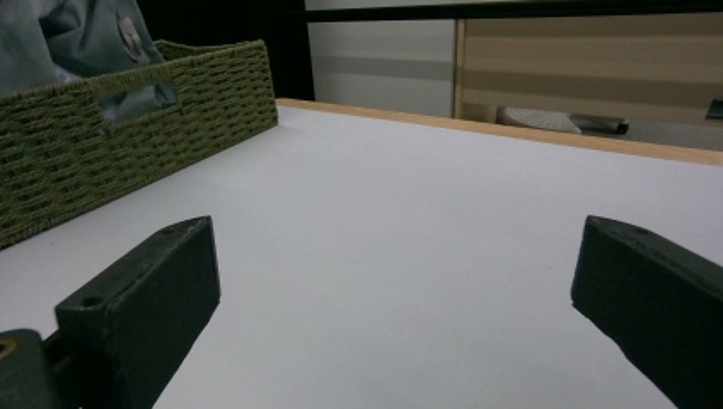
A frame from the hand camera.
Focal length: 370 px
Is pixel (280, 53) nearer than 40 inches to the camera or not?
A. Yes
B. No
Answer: B. No
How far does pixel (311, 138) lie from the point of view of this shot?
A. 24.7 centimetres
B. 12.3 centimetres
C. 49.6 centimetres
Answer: C. 49.6 centimetres
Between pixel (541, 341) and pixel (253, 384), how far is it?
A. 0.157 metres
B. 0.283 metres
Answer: A. 0.157 metres
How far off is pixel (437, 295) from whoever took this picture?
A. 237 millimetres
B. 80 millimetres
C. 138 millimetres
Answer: A. 237 millimetres
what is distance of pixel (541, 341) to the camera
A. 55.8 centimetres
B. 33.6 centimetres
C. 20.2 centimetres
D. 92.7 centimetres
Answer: C. 20.2 centimetres
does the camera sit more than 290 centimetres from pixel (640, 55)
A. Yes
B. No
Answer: B. No
